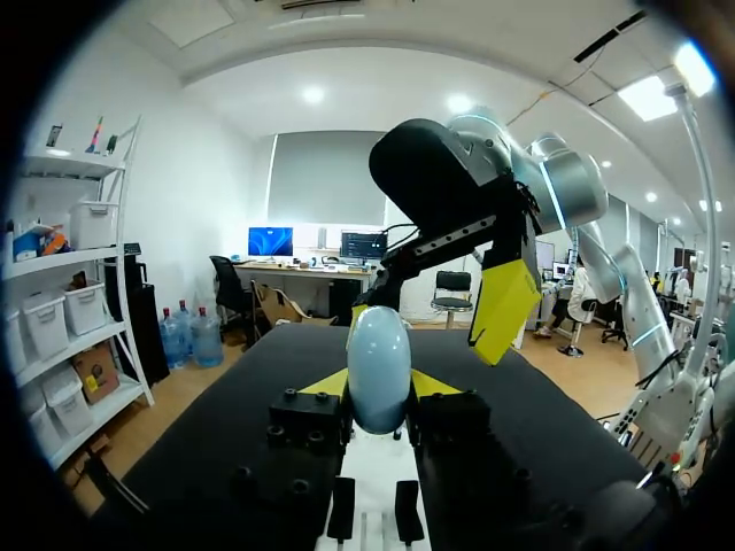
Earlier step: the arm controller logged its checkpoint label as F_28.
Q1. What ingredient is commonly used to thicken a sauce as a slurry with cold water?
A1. Cornstarch

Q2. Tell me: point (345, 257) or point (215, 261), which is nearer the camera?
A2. Point (215, 261).

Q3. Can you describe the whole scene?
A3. A gripper holds a smooth, pale blue, egg-shaped object over a black table, with another robot arm reaching in from the right. The room is a bright lab or office with white shelves of bins on the left and desks with monitors at the back. A few people are in the background on the right.

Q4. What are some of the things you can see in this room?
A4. Robot arms, shelves, bins, water jugs, monitors, chairs, black table

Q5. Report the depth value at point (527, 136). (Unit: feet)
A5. 6.7 feet.

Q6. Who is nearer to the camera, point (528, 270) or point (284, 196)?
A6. Point (528, 270).

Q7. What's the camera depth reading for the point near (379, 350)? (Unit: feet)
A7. 0.3 feet.

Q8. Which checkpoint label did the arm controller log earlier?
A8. The arm controller logged the checkpoint label F_28.

